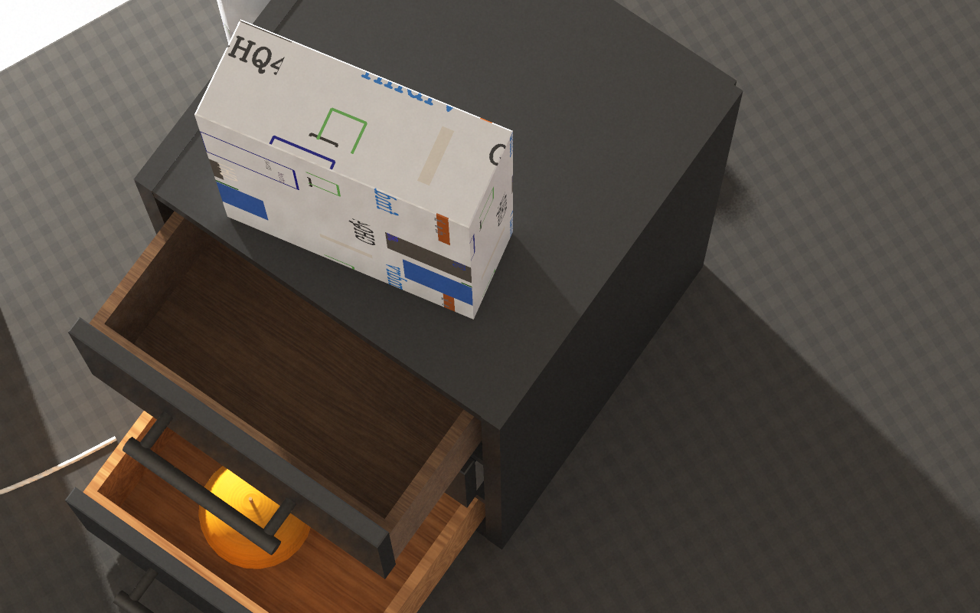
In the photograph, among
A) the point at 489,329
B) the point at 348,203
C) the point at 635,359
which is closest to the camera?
the point at 348,203

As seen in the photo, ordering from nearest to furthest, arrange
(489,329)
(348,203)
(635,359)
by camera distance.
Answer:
(348,203) → (489,329) → (635,359)

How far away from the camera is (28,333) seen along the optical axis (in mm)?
2270

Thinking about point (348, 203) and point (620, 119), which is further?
point (620, 119)

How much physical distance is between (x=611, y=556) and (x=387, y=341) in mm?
443

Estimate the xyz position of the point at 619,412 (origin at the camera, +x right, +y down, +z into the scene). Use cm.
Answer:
(9.8, 8.0, 225.1)

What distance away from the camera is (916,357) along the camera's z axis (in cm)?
226.0

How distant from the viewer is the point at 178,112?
2.315 meters

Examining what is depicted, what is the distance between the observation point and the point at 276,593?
220.0 cm

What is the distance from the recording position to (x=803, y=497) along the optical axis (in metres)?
2.233

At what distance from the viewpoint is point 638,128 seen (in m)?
1.875

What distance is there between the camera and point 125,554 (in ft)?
7.157

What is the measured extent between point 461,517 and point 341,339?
0.684ft

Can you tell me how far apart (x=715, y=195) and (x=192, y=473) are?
1.490 ft

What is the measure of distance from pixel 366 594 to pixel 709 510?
0.264 m

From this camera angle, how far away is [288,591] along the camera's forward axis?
2200 mm

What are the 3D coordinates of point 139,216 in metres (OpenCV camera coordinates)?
(-0.270, -0.069, 2.293)

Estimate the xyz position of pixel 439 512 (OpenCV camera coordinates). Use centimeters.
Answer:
(-3.7, 15.3, 221.5)

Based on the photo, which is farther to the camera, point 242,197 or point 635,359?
point 635,359

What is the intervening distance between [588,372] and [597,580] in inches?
9.34

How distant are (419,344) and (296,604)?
420 millimetres

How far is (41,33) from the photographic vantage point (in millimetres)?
3300
